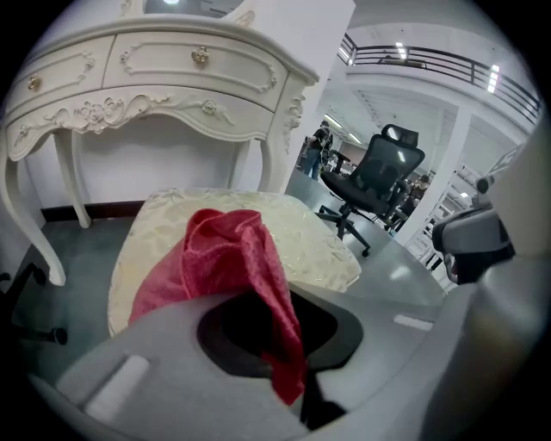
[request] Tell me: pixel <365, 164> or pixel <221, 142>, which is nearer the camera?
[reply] pixel <221, 142>
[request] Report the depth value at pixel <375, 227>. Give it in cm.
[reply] 177.4 cm
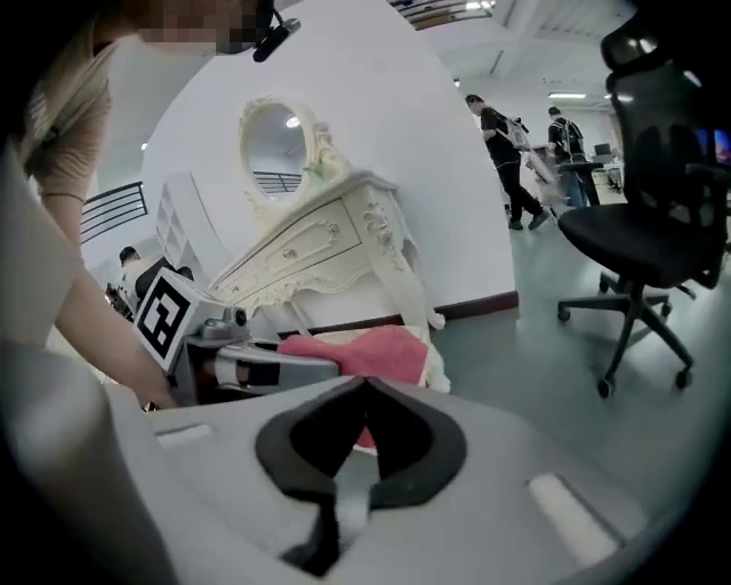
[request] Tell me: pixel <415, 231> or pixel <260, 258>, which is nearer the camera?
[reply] pixel <260, 258>
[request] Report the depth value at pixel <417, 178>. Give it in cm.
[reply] 65.8 cm
